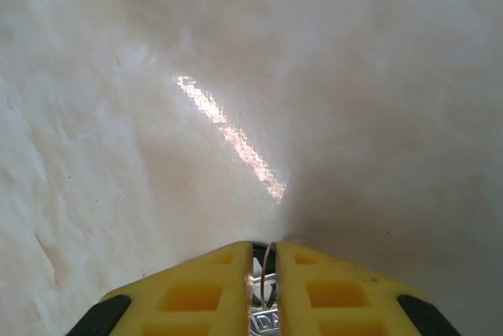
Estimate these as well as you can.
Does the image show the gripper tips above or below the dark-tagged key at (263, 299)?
above
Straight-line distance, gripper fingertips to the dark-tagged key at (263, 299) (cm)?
2.0 cm
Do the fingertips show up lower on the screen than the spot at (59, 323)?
no
